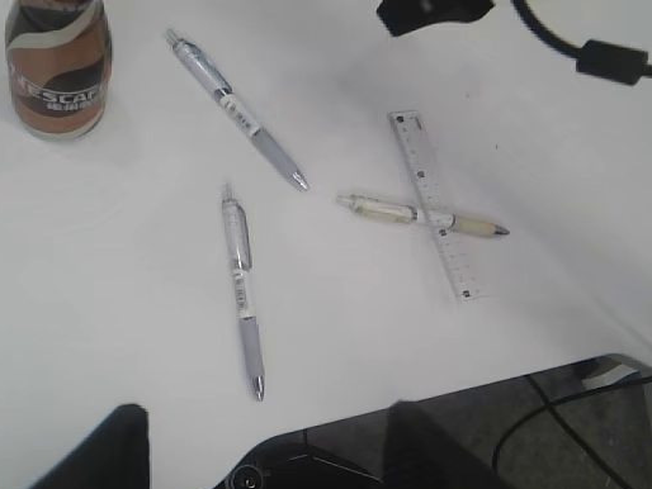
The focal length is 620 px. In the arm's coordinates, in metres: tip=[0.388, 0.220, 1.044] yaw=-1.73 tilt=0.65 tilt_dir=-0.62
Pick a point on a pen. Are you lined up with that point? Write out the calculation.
Pen: pixel (189, 53)
Going straight down, the gripper lands at: (114, 421)
Gap right in the picture ≈ 0.037 m
Gap up in the picture ≈ 0.254 m
Picture right, in the arm's axes = (cos(yaw), sin(yaw)) = (cos(-1.73), sin(-1.73)) = (-0.159, -0.987)
Picture up, in the arm's axes = (-sin(yaw), cos(yaw)) = (0.987, -0.159)
Move = gap right × picture right + gap up × picture up = 0.037 × (-0.159, -0.987) + 0.254 × (0.987, -0.159) = (0.245, -0.077) m
Target = tip + move = (0.388, 0.220) + (0.245, -0.077) = (0.633, 0.143) m
Length of the move = √(0.245² + (-0.077)²) = 0.257 m
Lined up (within 0.02 m)? 0.257 ≥ 0.02, so no
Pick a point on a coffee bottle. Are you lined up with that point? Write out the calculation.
Coffee bottle: pixel (57, 38)
Going straight down, the gripper lands at: (114, 421)
Gap right in the picture ≈ -0.048 m
Gap up in the picture ≈ 0.186 m
Picture right, in the arm's axes = (cos(yaw), sin(yaw)) = (cos(-1.73), sin(-1.73)) = (-0.159, -0.987)
Picture up, in the arm's axes = (-sin(yaw), cos(yaw)) = (0.987, -0.159)
Move = gap right × picture right + gap up × picture up = -0.048 × (-0.159, -0.987) + 0.186 × (0.987, -0.159) = (0.191, 0.018) m
Target = tip + move = (0.388, 0.220) + (0.191, 0.018) = (0.579, 0.238) m
Length of the move = √(0.191² + 0.018²) = 0.192 m
Lined up (within 0.02 m)? 0.192 ≥ 0.02, so no
